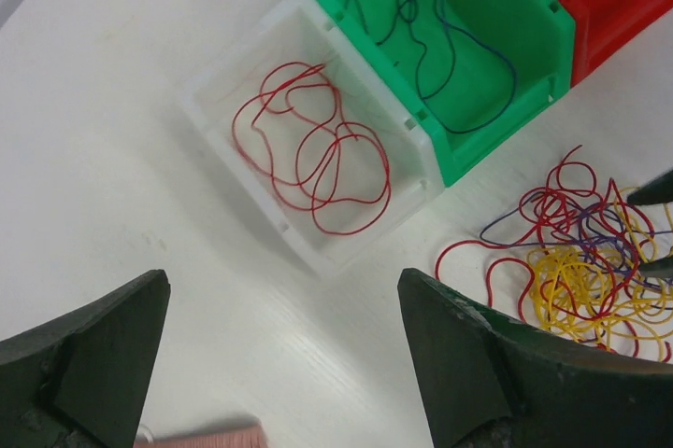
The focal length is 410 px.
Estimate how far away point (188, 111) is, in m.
0.287
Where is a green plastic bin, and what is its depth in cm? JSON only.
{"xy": [522, 27], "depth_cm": 29.1}
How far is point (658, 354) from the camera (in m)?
0.338
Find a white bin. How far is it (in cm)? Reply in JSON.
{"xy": [296, 35], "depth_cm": 31.4}
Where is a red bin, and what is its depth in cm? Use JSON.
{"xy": [609, 19], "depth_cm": 30.2}
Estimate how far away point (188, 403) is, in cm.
36.8
